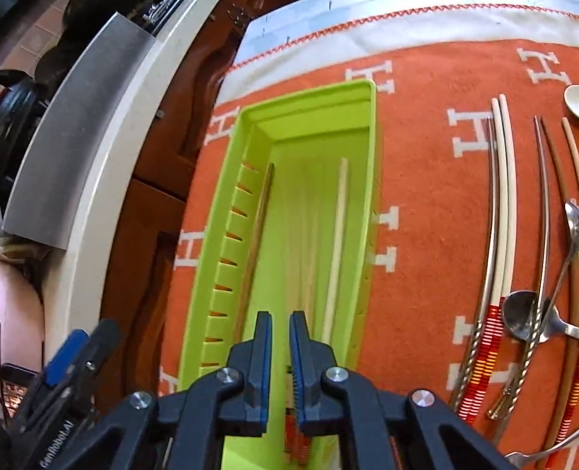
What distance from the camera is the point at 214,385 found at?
0.234 feet

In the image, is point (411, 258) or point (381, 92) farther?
point (381, 92)

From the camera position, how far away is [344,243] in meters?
0.19

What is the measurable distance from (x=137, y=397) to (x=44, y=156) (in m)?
0.32

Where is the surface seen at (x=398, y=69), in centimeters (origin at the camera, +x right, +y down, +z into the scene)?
(9.8, -14.9, 20.8)

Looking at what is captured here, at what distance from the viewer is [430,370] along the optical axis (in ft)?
0.46

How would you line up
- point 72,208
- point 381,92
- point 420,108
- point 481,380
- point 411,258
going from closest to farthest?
1. point 481,380
2. point 411,258
3. point 420,108
4. point 381,92
5. point 72,208

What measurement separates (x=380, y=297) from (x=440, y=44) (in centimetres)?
23.6

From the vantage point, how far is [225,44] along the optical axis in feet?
1.37

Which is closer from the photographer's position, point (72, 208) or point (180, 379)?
point (180, 379)

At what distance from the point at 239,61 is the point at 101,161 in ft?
0.77

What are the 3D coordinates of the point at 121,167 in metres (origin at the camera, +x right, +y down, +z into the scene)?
(-0.184, -0.076, 0.264)

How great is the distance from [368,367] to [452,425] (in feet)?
0.37

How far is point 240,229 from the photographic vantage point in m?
0.22

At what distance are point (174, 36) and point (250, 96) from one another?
167mm

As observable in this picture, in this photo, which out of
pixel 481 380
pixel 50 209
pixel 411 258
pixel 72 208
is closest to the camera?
pixel 481 380

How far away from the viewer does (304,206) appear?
0.22m

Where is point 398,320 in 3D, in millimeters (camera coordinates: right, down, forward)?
(68, 52, 159)

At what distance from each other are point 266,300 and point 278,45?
32.0 centimetres

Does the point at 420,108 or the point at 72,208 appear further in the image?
the point at 72,208

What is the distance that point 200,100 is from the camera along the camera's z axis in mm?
385

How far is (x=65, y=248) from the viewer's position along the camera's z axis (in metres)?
0.25

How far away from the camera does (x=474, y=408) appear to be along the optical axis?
0.373 ft
